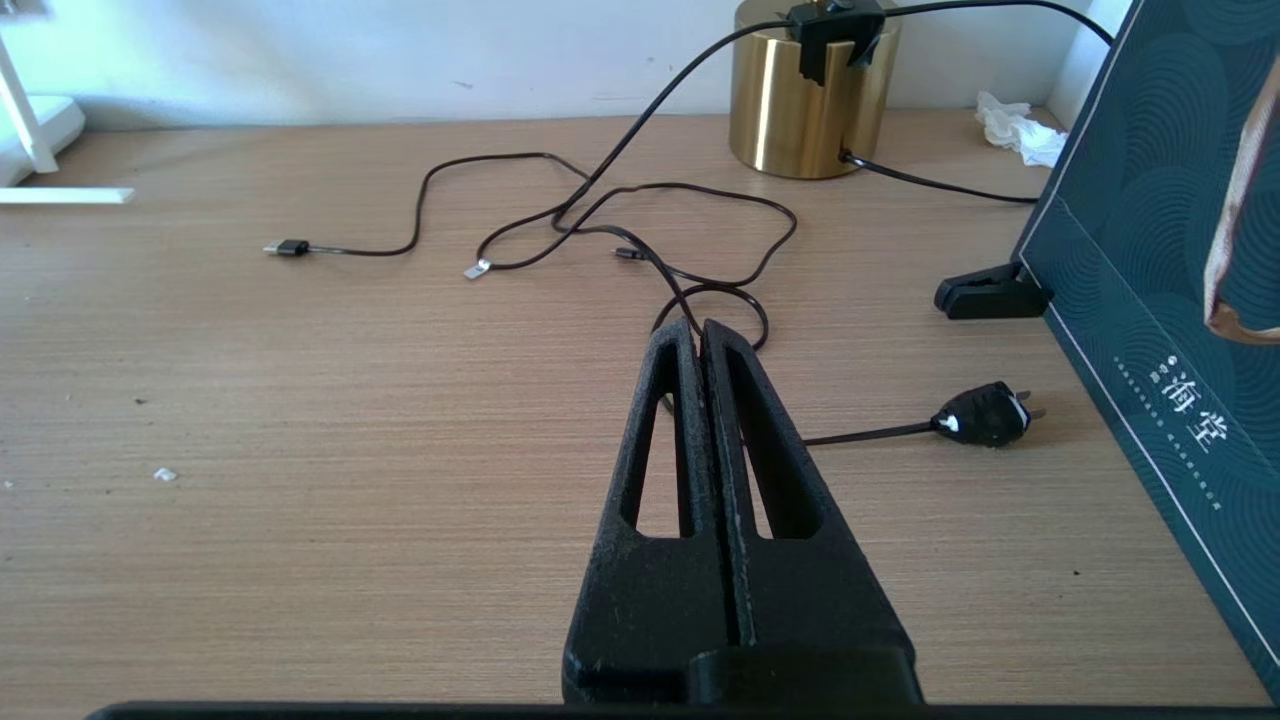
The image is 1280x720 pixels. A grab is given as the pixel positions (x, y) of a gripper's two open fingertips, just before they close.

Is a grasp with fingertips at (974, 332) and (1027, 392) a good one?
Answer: No

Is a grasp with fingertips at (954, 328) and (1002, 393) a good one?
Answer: No

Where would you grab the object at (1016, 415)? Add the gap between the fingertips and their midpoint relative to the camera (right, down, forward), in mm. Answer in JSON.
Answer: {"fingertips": [[951, 386], [1008, 462]], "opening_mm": 52, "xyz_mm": [176, 31, 340]}

